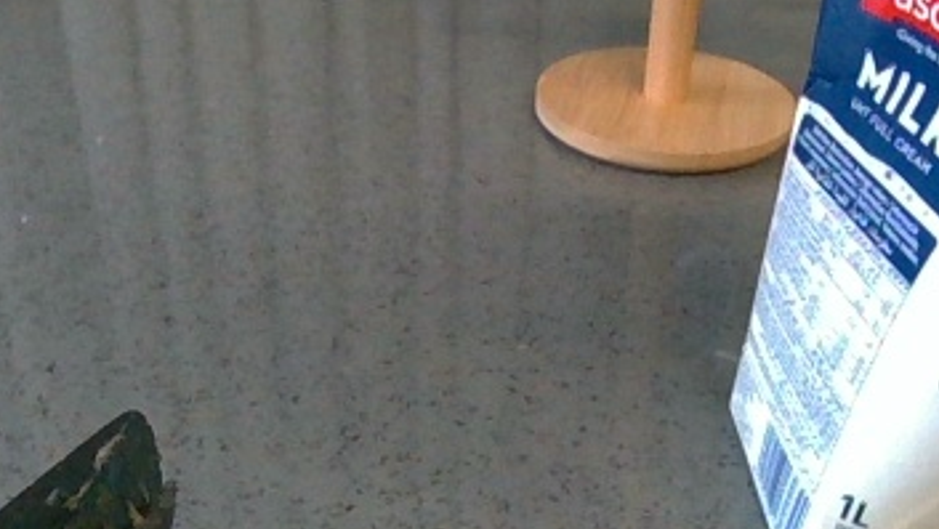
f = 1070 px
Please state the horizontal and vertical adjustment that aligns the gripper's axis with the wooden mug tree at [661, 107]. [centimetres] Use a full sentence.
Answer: The in-plane displacement from the gripper axis to the wooden mug tree at [661, 107] amounts to 7.3 centimetres to the right and 14.5 centimetres down.
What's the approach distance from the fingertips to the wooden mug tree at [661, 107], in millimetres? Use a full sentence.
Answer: The forward offset of the wooden mug tree at [661, 107] from the gripper's fingertips along the gripper's axis is 386 millimetres.
